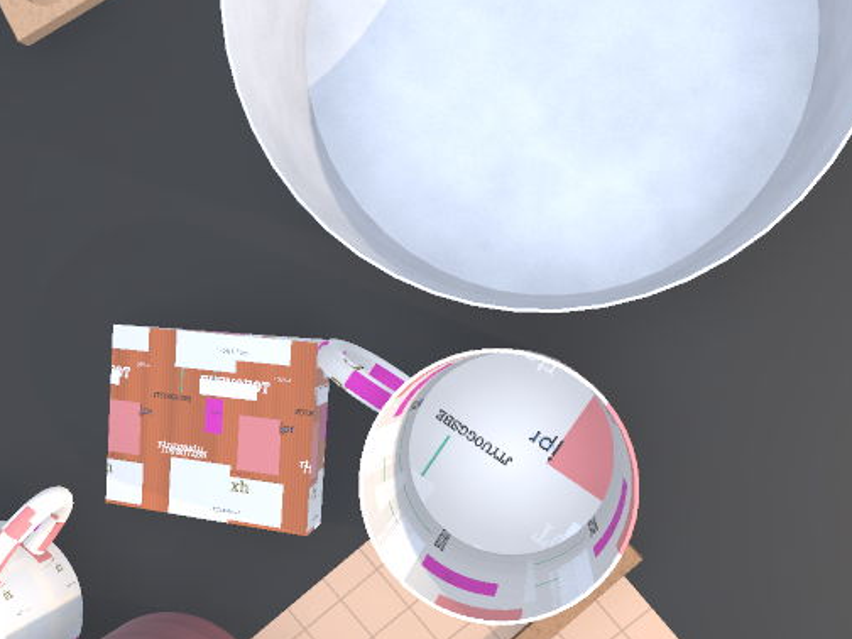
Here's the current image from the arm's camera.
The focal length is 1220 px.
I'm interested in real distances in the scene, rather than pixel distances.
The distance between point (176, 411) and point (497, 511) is 14.5 centimetres.
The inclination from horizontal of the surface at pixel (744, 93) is 0 deg.
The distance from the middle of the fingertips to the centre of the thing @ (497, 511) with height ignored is 1.9 centimetres.
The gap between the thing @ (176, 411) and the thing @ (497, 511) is 1.2 centimetres.
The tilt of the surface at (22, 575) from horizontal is 90 deg.
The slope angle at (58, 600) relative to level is 89 deg.
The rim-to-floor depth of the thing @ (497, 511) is 8.8 centimetres.
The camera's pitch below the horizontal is 83 deg.
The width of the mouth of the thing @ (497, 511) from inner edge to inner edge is 9.4 centimetres.
